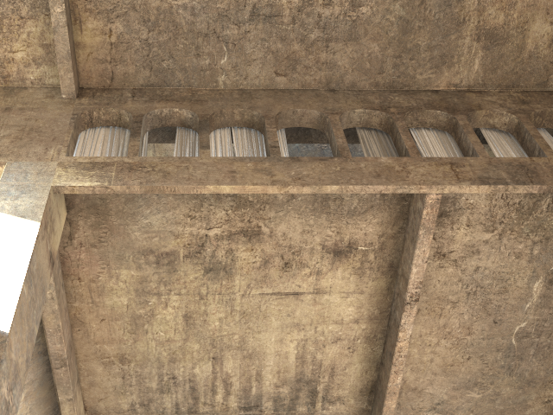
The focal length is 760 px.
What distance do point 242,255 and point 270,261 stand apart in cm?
40

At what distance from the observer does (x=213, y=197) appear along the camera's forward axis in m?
9.62

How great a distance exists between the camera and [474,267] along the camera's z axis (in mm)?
10520

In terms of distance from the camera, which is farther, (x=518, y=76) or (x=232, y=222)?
(x=518, y=76)

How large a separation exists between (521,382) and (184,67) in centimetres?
699

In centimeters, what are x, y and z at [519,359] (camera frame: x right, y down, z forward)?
(372, 231, 1152)

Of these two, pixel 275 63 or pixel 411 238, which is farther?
pixel 275 63

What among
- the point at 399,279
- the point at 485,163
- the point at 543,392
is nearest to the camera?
the point at 485,163

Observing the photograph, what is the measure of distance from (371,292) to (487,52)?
12.4ft

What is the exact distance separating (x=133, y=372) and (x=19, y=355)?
14.3 feet

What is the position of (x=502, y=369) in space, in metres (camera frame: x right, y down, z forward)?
(3.49, 2.49, 11.60)

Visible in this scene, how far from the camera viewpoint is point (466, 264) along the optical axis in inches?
413

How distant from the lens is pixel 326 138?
1158 centimetres

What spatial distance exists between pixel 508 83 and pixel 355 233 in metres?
3.50

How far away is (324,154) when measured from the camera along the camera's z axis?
14.3 meters

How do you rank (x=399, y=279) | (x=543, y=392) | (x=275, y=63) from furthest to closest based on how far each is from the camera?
(x=543, y=392) > (x=275, y=63) > (x=399, y=279)

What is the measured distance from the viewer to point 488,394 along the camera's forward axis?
11875 millimetres

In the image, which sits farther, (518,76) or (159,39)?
(518,76)

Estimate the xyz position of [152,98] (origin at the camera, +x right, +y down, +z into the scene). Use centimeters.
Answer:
(-172, -148, 1084)

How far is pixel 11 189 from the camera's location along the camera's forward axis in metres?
8.58

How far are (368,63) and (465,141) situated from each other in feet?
6.19

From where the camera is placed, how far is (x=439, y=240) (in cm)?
1024

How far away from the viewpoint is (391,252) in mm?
10273
